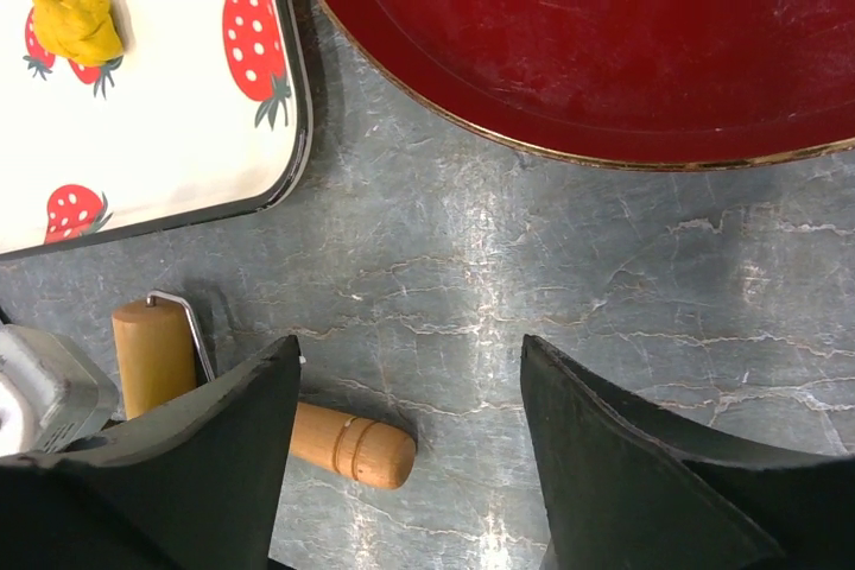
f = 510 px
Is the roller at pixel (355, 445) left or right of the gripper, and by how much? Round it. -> 3 cm to the left.
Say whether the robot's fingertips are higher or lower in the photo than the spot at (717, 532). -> Higher.
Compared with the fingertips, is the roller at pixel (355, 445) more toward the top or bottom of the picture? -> Bottom.
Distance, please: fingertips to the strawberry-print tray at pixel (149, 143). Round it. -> 22 cm.
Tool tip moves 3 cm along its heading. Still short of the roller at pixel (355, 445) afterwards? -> No.
